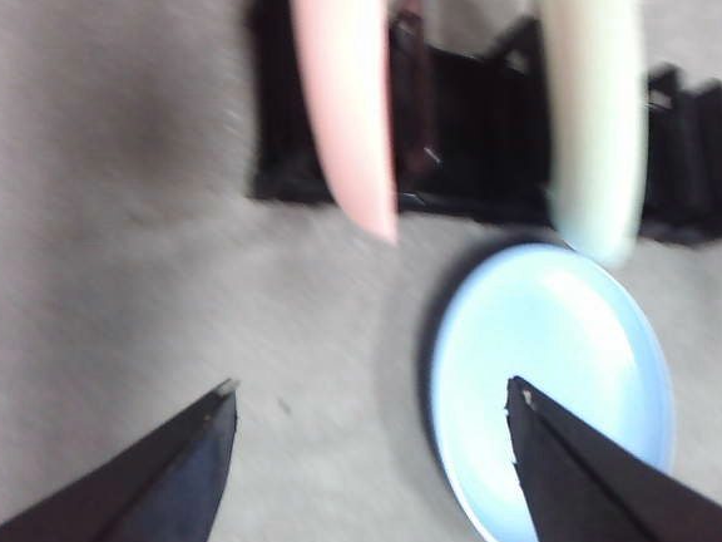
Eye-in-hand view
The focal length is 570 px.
From where the picture was taken, pixel column 604, row 127 is about 9.9 inches away.
From where the picture was taken, pixel column 228, row 206 is about 12.5 inches away.
Relative to the camera, pixel column 251, row 187 sits at a depth of 12.5 inches.
From the look of it, pixel column 549, row 371 is 15.6 inches from the camera.
